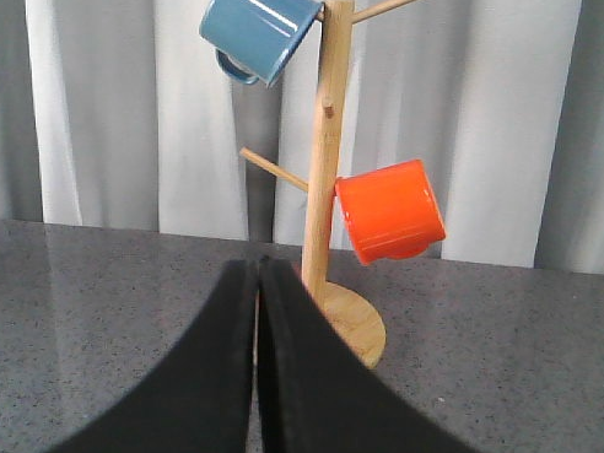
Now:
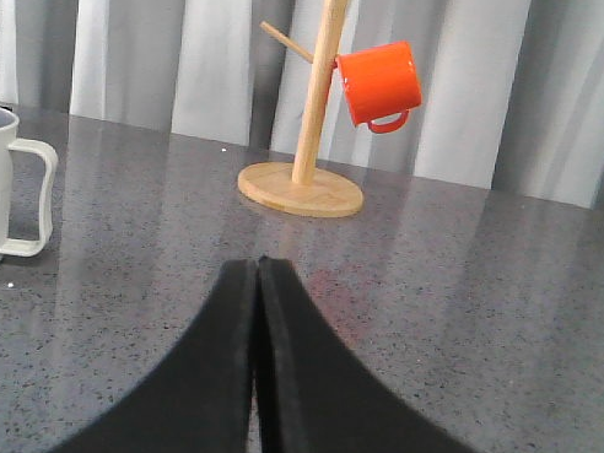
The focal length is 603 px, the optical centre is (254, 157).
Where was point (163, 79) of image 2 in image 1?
[143, 172]
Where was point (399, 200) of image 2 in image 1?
[429, 319]
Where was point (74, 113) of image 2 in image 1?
[49, 221]
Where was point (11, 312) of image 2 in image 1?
out of view
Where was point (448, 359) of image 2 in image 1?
out of view
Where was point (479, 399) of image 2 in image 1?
out of view
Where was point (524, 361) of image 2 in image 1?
out of view
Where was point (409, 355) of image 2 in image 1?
out of view
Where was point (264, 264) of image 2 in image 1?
on the gripper
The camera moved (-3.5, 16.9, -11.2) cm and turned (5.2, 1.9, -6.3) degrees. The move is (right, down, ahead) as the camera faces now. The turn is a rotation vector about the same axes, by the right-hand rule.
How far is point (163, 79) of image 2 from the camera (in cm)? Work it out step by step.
In image 1: (143, 172)
Lens distortion: small
Corrected for the turn = (143, 172) rotated by (-5.2, -1.9, 6.3) degrees = (118, 214)
Parallax in y = 214 − 79 = 135 px
Pixels from centre = 214 − 157 = 57 px
Depth = (focal length × move down − pixels from centre × move ahead) ÷ parallax = (603 × 16.9 − 57 × (-11.2)) ÷ 135 = (10190.7 − (-638.4)) ÷ 135 = 10829.1 ÷ 135 = 80.2 cm
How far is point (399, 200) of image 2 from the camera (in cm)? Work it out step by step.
In image 1: (429, 319)
Lens distortion: small
Corrected for the turn = (429, 319) rotated by (-5.2, -1.9, 6.3) degrees = (390, 395)
Parallax in y = 395 − 200 = 195 px
Pixels from centre = 395 − 157 = 238 px
Depth = (focal length × move down − pixels from centre × move ahead) ÷ parallax = (603 × 16.9 − 238 × (-11.2)) ÷ 195 = (10190.7 − (-2665.6)) ÷ 195 = 12856.3 ÷ 195 = 65.9 cm
